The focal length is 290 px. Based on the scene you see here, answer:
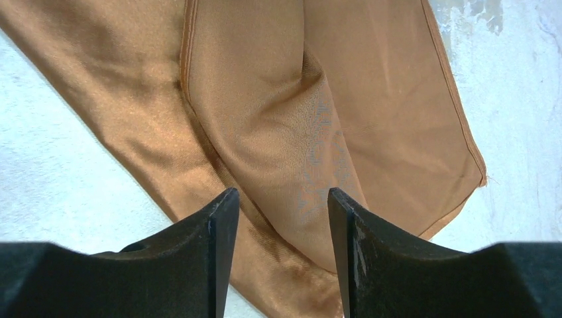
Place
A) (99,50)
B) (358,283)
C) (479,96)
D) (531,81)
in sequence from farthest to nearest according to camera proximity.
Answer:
1. (531,81)
2. (479,96)
3. (99,50)
4. (358,283)

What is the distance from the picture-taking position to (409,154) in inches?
9.11

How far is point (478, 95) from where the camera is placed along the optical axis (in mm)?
254

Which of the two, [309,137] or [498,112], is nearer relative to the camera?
[309,137]

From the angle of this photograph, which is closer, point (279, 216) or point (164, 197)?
point (164, 197)

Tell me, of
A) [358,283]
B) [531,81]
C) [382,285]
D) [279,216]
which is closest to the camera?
[382,285]

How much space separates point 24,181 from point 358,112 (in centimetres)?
20.1

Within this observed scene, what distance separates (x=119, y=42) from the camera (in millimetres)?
150

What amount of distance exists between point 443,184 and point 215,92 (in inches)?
8.11

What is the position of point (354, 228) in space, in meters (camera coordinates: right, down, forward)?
(0.022, 0.021, 0.095)

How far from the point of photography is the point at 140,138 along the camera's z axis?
0.158m

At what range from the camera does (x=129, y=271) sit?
0.046 m

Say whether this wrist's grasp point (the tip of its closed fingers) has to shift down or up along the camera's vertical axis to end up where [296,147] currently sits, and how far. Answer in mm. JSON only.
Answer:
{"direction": "up", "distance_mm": 26}

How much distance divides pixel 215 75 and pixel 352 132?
4.07 inches

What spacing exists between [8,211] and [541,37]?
435mm

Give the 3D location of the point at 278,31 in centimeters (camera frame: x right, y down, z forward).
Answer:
(-0.5, -8.3, 17.9)

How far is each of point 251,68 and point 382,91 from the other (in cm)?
10.1

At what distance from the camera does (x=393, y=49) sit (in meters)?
0.215

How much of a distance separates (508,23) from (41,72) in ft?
1.157

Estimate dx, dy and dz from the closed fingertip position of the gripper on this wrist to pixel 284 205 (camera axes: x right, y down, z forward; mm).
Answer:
(0, 12, 41)

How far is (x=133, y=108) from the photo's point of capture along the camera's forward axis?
0.155m

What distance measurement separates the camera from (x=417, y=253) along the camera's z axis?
66 mm

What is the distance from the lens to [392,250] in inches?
2.72

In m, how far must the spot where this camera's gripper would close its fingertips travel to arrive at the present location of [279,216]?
0.045

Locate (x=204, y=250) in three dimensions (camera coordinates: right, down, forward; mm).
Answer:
(-24, 26, 85)

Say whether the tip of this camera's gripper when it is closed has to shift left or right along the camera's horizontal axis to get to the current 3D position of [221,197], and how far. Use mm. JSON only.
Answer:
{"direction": "left", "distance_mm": 27}

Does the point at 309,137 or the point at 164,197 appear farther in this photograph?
the point at 309,137
